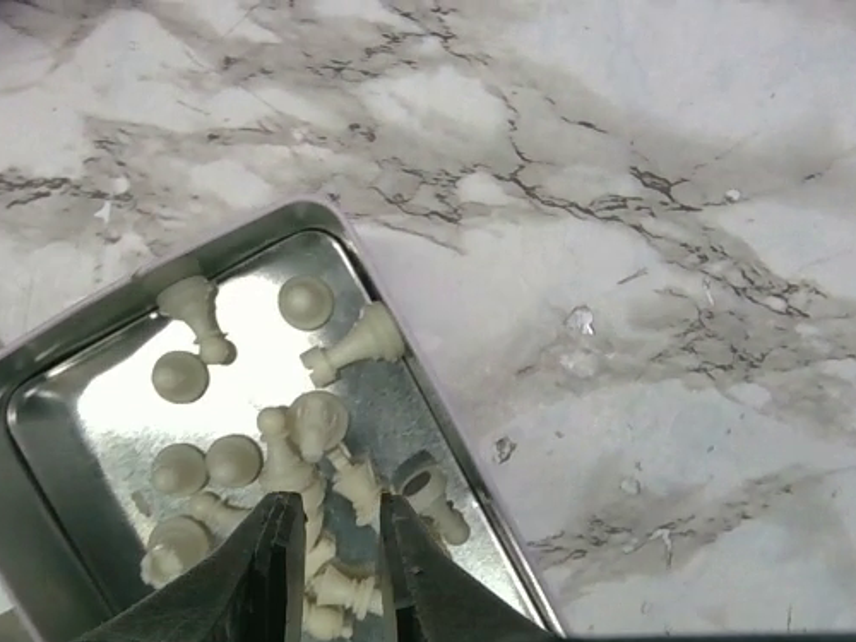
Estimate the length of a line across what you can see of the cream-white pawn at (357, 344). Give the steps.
Real size ≈ 2.7 cm
Edges: (309, 368), (396, 325)
Apparent size = √((396 - 309)² + (368 - 325)²) = 97 px
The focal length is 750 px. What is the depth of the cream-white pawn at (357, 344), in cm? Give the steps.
Distance = focal length · real size / apparent size = 750 · 2.7 / 97 = 20.9 cm
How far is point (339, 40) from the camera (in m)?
0.218
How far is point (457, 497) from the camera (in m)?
0.223
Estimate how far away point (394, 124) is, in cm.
22.0
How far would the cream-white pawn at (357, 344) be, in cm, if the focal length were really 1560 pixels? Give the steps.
Distance = focal length · real size / apparent size = 1560 · 2.7 / 97 = 43.4 cm
